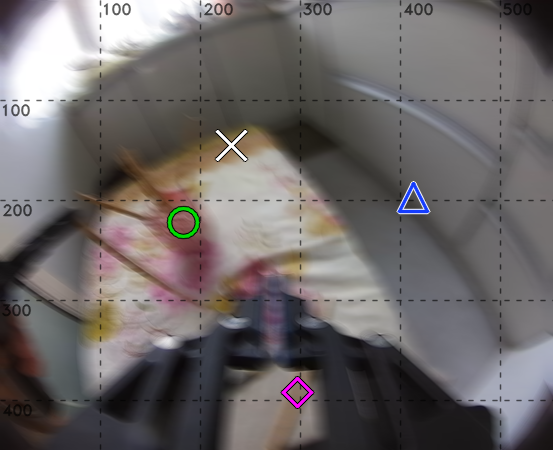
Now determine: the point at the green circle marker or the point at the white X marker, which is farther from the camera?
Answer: The point at the white X marker.
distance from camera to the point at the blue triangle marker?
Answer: Roughly 24.4 inches.
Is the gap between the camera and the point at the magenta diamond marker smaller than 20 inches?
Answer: Yes.
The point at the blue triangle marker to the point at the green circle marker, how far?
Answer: Roughly 27.6 inches.
